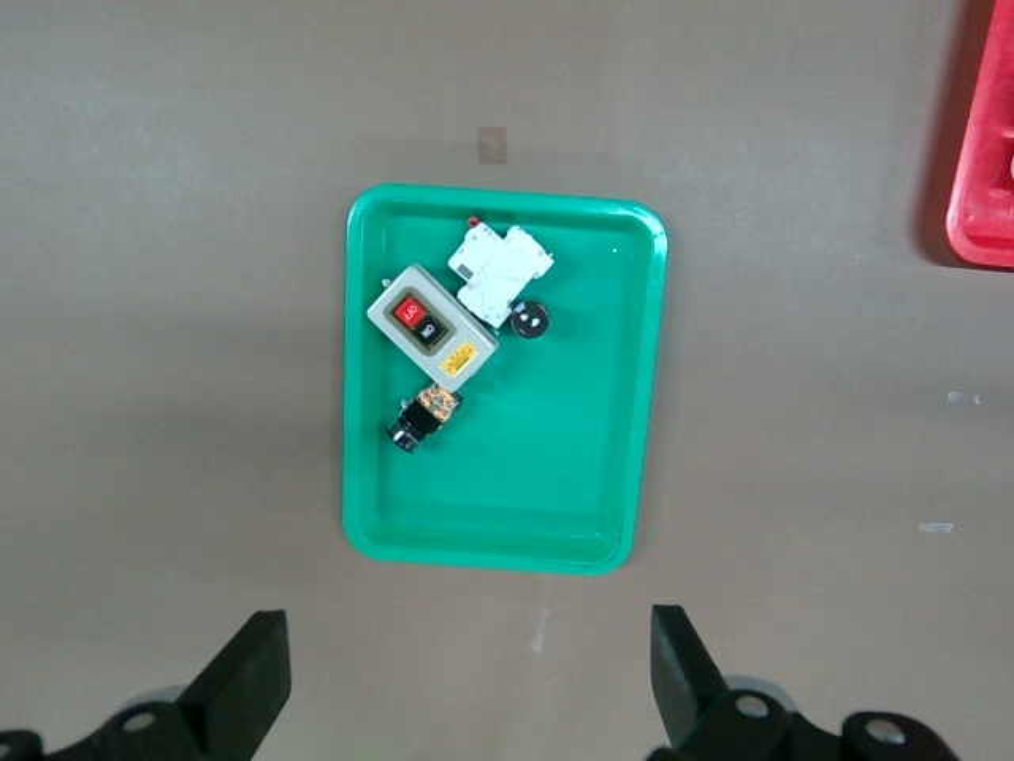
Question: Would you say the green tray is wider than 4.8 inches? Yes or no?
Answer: yes

